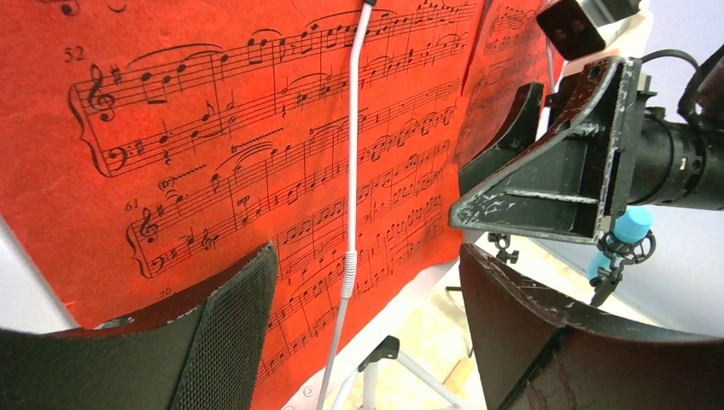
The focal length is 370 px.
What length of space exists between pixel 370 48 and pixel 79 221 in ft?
0.37

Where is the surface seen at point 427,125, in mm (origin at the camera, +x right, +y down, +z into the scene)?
(31, -42, 196)

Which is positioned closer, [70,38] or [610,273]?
[70,38]

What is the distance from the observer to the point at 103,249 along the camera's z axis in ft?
0.33

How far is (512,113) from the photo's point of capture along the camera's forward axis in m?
0.27

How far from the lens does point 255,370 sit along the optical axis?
120 mm

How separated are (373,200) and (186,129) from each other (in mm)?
102

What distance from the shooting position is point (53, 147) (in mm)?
82

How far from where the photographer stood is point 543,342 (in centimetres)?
7.7

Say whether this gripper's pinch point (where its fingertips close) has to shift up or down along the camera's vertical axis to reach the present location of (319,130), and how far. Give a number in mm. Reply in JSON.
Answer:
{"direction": "up", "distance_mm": 47}

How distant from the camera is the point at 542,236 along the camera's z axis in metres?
0.21

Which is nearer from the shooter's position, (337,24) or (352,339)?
(337,24)

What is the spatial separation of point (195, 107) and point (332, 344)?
0.12m

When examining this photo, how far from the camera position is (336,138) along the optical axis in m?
0.15

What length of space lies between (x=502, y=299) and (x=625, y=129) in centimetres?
15.3

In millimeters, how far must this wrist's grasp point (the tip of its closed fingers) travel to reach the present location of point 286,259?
35

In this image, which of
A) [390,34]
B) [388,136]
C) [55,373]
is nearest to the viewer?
[55,373]

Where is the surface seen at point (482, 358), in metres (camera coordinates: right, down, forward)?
(0.037, 0.049, 0.118)

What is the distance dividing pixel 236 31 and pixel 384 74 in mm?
70

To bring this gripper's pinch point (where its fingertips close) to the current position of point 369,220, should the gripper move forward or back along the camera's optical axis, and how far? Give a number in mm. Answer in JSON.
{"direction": "forward", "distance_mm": 40}

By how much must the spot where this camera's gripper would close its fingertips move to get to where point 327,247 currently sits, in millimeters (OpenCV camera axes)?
(-19, 0, 23)

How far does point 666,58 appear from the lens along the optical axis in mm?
631

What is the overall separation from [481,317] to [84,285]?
0.12 meters

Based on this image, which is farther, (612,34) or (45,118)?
(612,34)

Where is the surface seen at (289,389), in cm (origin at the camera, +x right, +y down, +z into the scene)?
(-3.9, 9.1, 18.1)

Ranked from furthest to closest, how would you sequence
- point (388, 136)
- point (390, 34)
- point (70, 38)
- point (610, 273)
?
1. point (610, 273)
2. point (388, 136)
3. point (390, 34)
4. point (70, 38)

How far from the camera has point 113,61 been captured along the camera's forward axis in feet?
0.28
